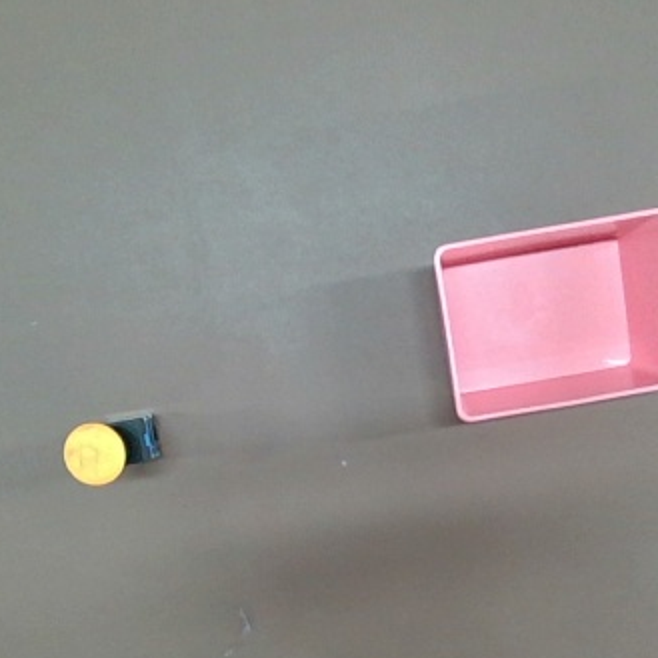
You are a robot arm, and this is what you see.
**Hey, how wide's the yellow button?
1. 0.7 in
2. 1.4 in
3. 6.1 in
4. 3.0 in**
2. 1.4 in

